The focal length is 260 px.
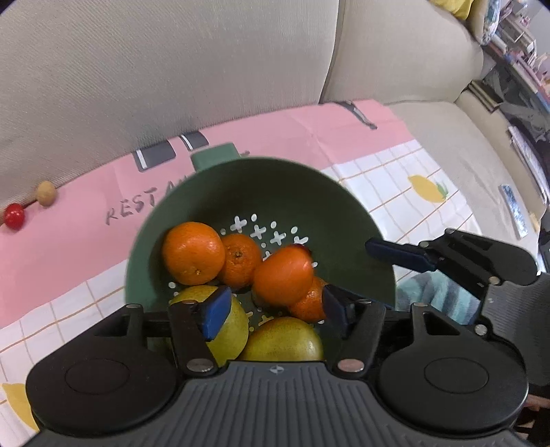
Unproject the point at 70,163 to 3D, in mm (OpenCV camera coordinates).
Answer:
(-217, -69, 195)

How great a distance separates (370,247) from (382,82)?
1.266 feet

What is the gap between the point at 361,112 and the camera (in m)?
0.370

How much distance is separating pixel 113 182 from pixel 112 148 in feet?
0.130

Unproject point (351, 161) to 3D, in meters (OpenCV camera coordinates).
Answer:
(0.091, -0.087, 0.308)

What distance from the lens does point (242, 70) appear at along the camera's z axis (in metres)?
0.254

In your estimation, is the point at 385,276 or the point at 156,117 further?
the point at 156,117

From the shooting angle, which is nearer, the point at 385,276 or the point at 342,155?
the point at 385,276

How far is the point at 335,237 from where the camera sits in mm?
210

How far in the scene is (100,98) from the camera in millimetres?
177

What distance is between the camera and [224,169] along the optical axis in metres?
0.160

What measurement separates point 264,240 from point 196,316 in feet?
0.452

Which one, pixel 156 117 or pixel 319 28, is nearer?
pixel 156 117

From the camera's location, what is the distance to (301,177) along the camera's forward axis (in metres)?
0.189

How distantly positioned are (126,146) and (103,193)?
0.192 ft

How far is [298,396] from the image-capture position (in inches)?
2.01

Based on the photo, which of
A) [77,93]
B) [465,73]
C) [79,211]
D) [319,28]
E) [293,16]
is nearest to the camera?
[77,93]

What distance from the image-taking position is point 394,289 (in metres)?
0.174

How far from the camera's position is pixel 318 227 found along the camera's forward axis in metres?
0.216

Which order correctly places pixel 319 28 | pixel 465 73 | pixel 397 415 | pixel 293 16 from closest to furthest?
1. pixel 397 415
2. pixel 293 16
3. pixel 319 28
4. pixel 465 73

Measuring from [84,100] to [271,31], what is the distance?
0.704 feet

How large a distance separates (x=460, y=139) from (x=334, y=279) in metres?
0.552

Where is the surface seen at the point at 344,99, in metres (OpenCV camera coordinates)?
(0.110, -0.219, 0.386)
